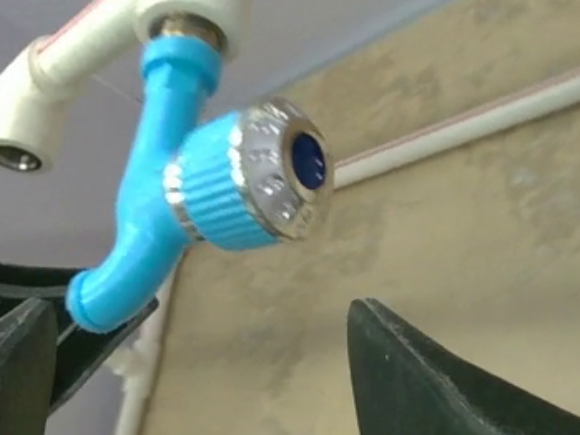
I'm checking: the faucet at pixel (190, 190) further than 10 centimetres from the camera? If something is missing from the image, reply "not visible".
yep
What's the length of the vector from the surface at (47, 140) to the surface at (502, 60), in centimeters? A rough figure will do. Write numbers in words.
forty-seven centimetres
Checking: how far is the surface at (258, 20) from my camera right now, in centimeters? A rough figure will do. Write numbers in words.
eighty-seven centimetres
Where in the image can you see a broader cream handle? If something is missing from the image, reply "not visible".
not visible
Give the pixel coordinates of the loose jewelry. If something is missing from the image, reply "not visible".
not visible
